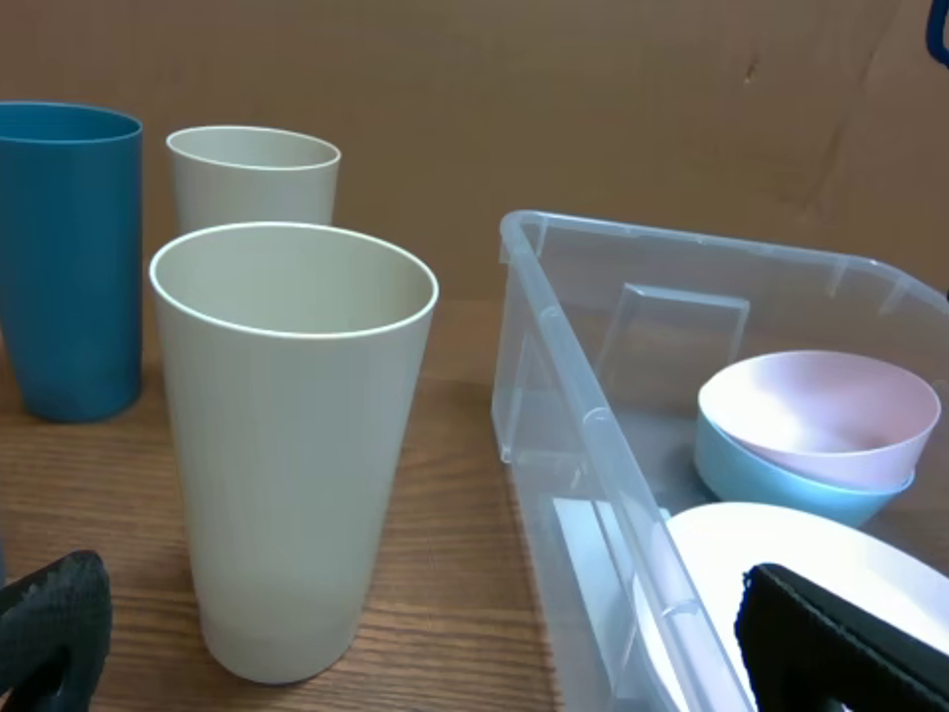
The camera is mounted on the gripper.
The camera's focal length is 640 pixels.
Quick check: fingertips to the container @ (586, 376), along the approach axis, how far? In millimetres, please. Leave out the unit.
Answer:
141
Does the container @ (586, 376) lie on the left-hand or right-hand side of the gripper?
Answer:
right
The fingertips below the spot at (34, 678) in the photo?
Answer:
no
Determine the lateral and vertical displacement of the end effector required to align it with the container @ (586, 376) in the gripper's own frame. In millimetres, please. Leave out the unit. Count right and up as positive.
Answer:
(59, -39)
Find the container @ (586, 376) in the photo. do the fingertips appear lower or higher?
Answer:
lower
